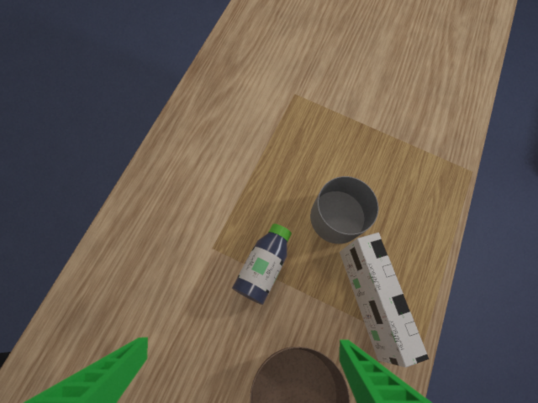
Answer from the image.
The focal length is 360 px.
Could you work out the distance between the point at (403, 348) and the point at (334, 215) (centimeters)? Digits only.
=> 19.8
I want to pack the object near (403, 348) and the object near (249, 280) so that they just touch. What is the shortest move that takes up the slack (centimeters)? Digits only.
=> 7.4
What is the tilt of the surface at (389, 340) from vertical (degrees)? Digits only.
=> 0
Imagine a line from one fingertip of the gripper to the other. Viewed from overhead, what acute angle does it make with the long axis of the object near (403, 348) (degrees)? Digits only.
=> 73
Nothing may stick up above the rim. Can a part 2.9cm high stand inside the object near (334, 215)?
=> Yes.
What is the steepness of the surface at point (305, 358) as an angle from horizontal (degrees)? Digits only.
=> 0
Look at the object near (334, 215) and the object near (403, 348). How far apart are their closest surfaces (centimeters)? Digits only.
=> 0.9
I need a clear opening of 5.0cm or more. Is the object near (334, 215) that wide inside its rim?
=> Yes.
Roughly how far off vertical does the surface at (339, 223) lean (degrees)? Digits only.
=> 90
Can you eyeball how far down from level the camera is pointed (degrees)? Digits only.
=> 70
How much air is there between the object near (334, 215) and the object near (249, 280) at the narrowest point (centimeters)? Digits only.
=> 3.8
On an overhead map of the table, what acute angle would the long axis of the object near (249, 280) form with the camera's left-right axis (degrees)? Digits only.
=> 63
